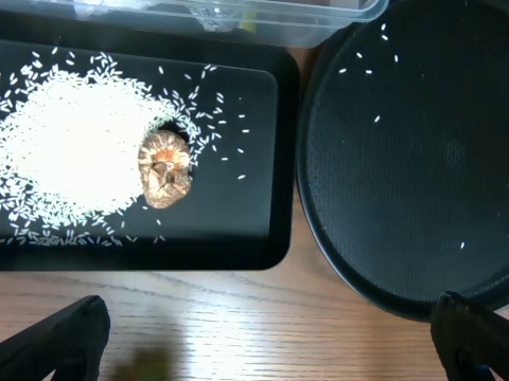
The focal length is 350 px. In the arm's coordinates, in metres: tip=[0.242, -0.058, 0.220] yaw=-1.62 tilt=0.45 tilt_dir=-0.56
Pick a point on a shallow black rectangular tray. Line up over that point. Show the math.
Shallow black rectangular tray: at (227, 225)
Where the gripper would land: (212, 209)
Error right in the image ≈ 0.013 m
Error up in the image ≈ -0.015 m
Image right, in the arm's axes = (cos(yaw), sin(yaw)) = (cos(-1.62), sin(-1.62)) = (-0.049, -0.999)
Image up, in the arm's axes = (-sin(yaw), cos(yaw)) = (0.999, -0.049)
Move = error right × image right + error up × image up = 0.013 × (-0.049, -0.999) + (-0.015) × (0.999, -0.049) = (-0.016, -0.012) m
Goal = tip + move = (0.242, -0.058) + (-0.016, -0.012) = (0.226, -0.070) m
Length of the move = √((-0.016)² + (-0.012)²) = 0.02000 m
Already lined up (within 0.02 m)? 0.02000 ≥ 0.02, so no
